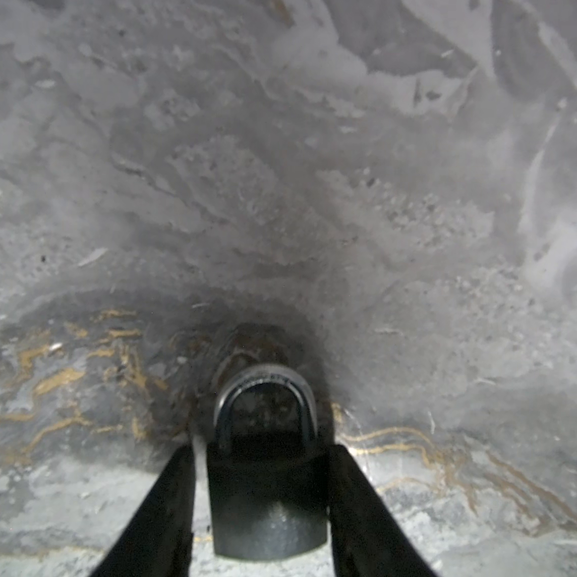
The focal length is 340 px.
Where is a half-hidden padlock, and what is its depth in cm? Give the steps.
Location: (266, 468)
Opposite edges: (207, 462), (326, 461)
Size in the image = √((326 - 207)² + (462 - 461)²) = 119 px
Real size ≈ 3.0 cm
Distance from the camera = focal length · real size / size in the image = 340 · 3.0 / 119 = 8.6 cm
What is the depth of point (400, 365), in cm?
9.5
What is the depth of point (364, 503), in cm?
7.0
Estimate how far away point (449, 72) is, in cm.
8.0
